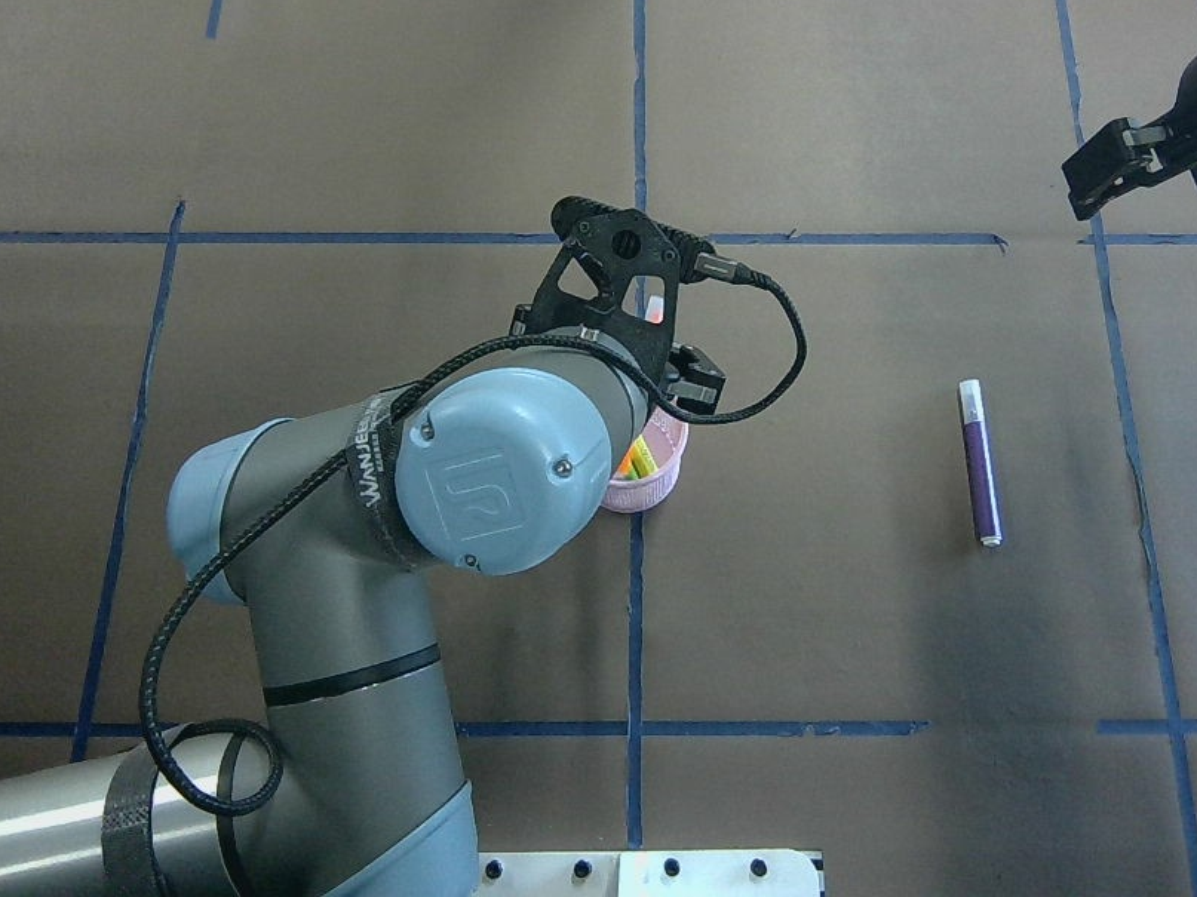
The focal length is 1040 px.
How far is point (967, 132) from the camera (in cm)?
93.6
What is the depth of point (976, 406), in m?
0.837
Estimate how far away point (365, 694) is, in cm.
42.3
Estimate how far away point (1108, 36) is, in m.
0.978
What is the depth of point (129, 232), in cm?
89.6
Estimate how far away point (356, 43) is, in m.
0.968
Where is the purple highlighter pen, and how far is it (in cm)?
(973, 406), 83.7 cm
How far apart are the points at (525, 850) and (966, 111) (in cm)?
71.1
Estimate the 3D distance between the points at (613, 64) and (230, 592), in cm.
65.2
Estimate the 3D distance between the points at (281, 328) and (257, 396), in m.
0.060
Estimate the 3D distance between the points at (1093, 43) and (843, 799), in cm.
71.1
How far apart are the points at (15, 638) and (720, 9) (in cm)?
79.0
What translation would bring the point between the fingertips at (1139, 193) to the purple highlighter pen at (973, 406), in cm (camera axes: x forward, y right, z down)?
13.1, -7.4, 15.1
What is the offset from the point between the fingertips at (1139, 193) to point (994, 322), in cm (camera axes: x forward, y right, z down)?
16.9, -4.5, 8.1
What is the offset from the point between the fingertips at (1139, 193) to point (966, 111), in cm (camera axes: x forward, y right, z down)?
23.5, -4.9, -11.2
